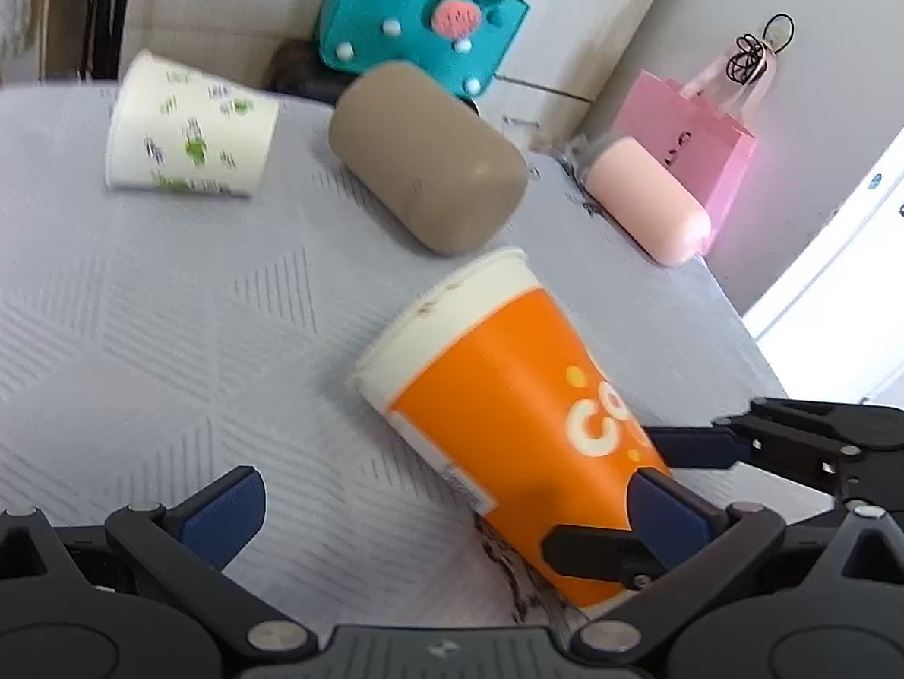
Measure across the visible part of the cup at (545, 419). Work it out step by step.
Actual span: about 6.7 cm
Edges: (467, 495), (599, 368)
Span in the image = sqrt((599 - 467)^2 + (495 - 368)^2) = 183 px
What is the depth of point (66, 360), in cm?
19.3
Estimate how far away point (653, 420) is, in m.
0.311
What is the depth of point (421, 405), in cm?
19.4
